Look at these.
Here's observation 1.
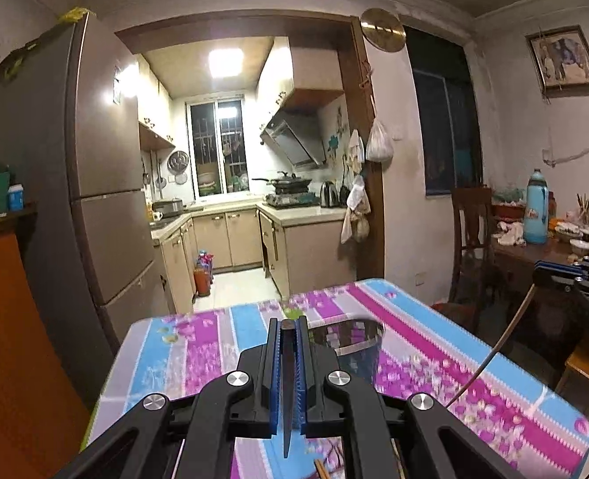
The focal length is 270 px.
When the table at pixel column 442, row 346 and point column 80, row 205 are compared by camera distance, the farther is point column 80, row 205.
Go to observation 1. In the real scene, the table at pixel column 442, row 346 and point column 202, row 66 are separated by 2.92 m, point to point.
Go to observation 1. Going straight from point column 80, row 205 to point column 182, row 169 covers 2.81 m.
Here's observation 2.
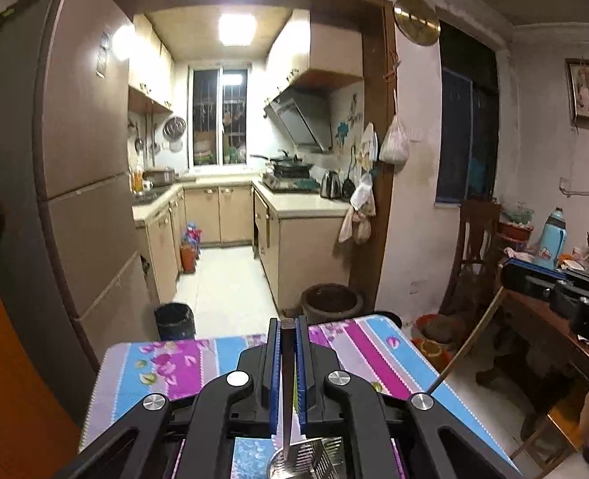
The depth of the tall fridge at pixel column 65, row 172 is 0.52 m.
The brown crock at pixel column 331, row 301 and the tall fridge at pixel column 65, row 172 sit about 1.61 m from each other.
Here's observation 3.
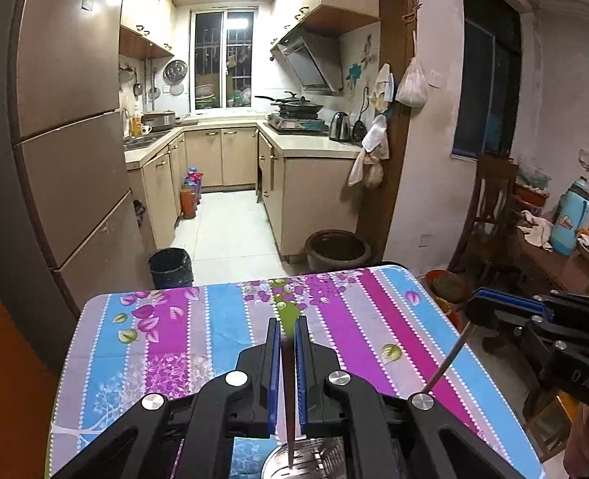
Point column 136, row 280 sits 1.01 m from the camera.
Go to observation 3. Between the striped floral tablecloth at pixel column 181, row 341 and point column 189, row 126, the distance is 2.64 m.
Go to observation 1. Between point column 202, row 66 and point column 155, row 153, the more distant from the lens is point column 155, row 153.
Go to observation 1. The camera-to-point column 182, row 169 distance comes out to 3.20 m.
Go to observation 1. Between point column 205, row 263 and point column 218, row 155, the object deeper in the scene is point column 218, row 155.
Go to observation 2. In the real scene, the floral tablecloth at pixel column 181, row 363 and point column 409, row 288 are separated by 1.57 m, point to point.
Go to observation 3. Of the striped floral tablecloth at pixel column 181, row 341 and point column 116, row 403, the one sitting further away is the striped floral tablecloth at pixel column 181, row 341.
